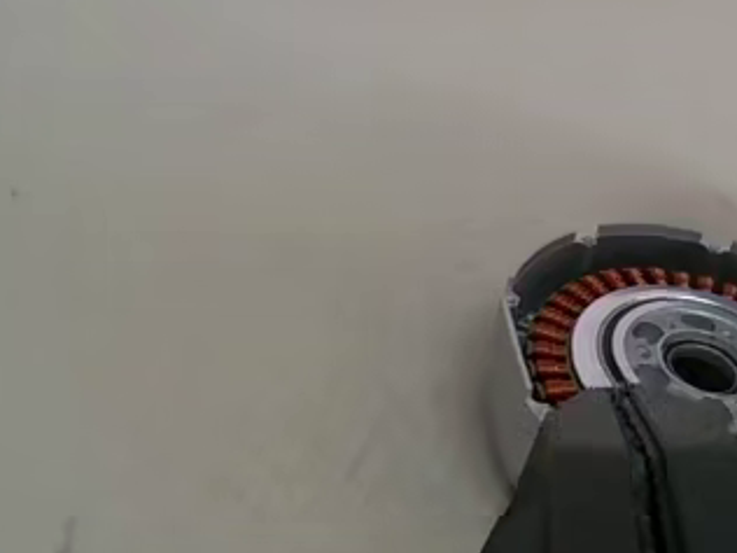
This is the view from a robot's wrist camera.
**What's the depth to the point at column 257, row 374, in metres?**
Depth: 0.191 m.

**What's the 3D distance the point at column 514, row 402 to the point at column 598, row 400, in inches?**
About 3.0 in, straight-line.

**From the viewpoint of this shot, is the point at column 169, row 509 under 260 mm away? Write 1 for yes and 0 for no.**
1

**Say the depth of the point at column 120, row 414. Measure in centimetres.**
That's 18.0 cm.

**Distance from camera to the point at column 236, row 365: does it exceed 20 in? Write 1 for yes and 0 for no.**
0

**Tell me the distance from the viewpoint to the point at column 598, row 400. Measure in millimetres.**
Roughly 89 mm from the viewpoint.

